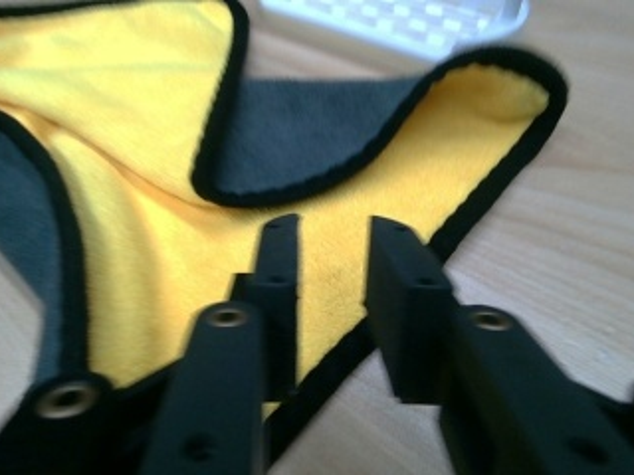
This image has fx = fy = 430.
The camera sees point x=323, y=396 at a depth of 14.1 cm.
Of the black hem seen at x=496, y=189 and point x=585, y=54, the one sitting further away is point x=585, y=54.
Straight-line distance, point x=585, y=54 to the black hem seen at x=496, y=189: 11.5 cm.
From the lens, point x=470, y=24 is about 23.5 cm away.
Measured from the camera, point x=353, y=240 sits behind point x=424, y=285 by 9.9 cm.
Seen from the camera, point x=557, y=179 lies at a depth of 18.6 cm.
